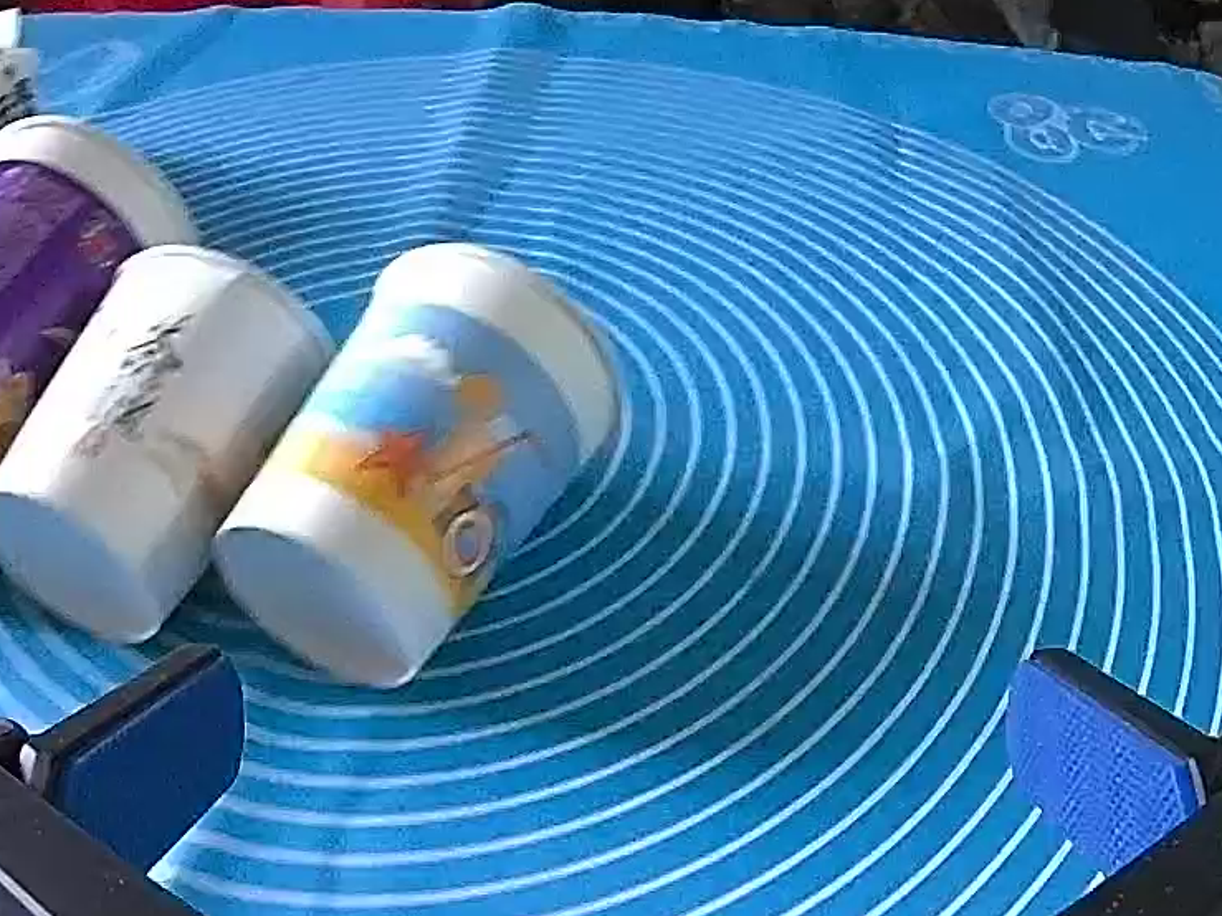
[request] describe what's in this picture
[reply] three cups are lying on their sides on a blue mat, with two blue-padded gripper fingers at the bottom edges.
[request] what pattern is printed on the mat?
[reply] white concentric rings
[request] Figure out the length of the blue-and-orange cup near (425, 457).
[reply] At full length, the blue-and-orange cup near (425, 457) measures close to 9.7 cm.
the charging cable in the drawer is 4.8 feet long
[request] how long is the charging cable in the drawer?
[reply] 4.8 feet
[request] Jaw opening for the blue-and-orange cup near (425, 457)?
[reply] Edge to edge, the blue-and-orange cup near (425, 457) spans 5.3 cm.
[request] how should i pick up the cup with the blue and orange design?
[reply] grip it gently around its sides so the walls don't get squashed.
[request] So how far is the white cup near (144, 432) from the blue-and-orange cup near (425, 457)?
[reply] The real-world distance between the white cup near (144, 432) and the blue-and-orange cup near (425, 457) is approximately 6.2 cm.
